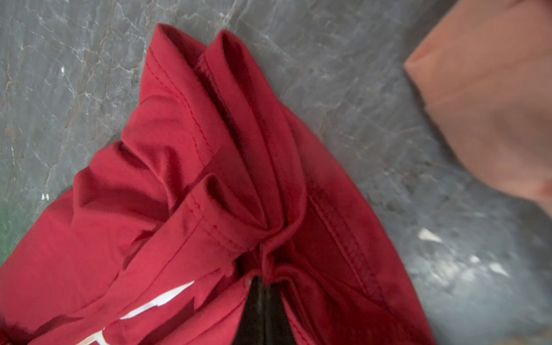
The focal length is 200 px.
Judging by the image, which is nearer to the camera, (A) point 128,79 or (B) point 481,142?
(B) point 481,142

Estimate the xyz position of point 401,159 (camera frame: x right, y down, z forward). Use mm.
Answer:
(53, -5, 86)

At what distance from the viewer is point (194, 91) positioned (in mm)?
92

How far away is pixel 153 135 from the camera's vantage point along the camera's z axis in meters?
0.104

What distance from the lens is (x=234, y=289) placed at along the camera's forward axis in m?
0.103

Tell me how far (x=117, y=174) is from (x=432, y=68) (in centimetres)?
16.4

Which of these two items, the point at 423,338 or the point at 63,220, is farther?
the point at 63,220

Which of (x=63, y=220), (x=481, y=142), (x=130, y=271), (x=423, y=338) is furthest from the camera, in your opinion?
(x=63, y=220)

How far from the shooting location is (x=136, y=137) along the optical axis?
4.17 inches

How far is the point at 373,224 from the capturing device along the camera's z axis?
0.089 m

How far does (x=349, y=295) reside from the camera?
0.296 ft

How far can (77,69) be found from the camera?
0.458 ft

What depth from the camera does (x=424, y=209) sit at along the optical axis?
0.282ft

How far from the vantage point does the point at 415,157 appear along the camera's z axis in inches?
3.34

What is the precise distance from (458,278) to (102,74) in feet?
0.751

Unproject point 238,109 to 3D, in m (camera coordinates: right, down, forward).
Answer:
(-0.018, -0.028, 0.092)

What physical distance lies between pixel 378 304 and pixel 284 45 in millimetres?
119

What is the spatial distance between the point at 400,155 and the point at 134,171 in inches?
5.52

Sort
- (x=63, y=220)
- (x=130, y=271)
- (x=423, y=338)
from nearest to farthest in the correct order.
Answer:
1. (x=423, y=338)
2. (x=130, y=271)
3. (x=63, y=220)

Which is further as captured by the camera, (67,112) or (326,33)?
(67,112)

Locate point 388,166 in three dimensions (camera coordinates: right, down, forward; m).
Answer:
(0.048, -0.003, 0.088)

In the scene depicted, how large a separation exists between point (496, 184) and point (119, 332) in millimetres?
237

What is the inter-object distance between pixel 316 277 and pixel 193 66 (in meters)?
0.112
